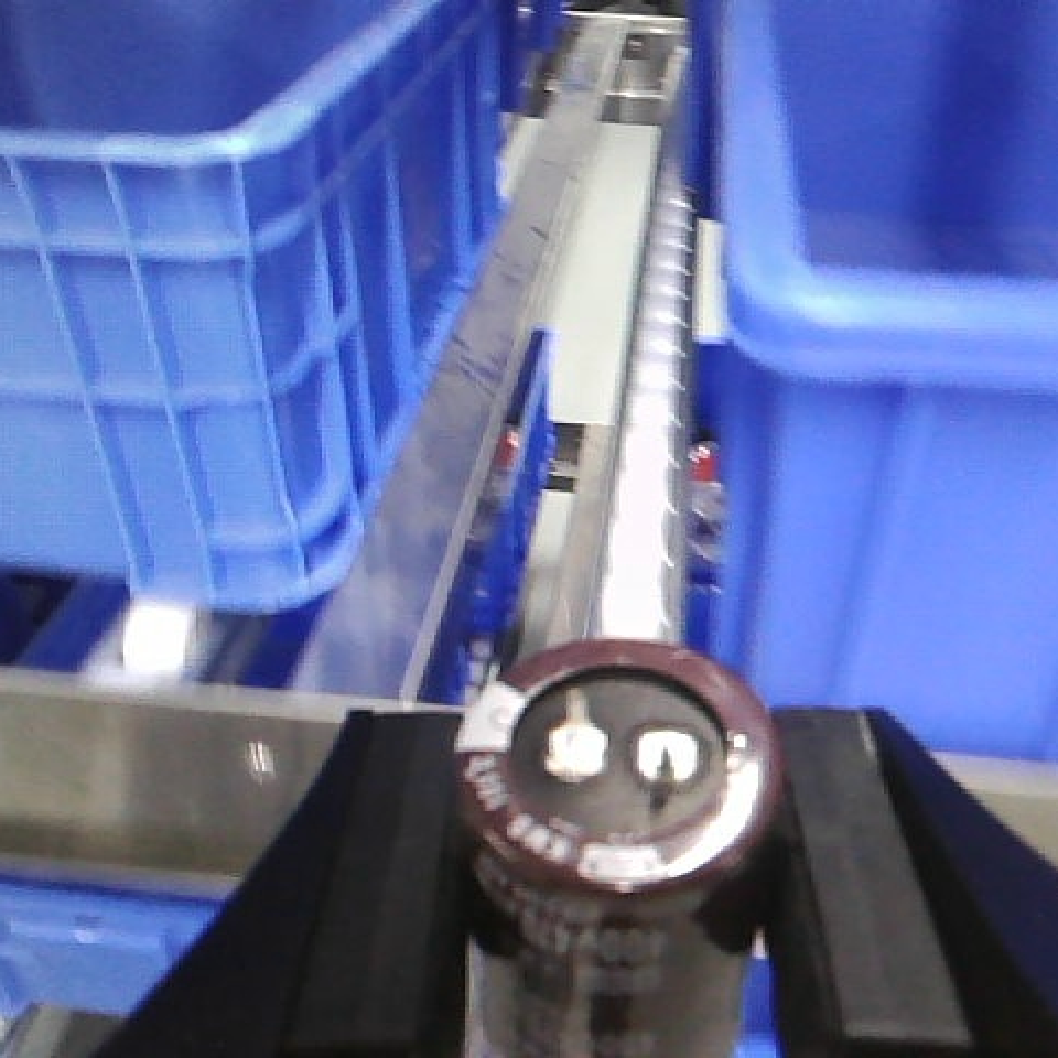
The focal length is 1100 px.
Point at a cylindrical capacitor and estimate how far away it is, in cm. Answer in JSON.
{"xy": [618, 761], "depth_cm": 9.4}
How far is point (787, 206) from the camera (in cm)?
28.5
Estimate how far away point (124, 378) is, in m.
0.35
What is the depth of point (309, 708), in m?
0.34
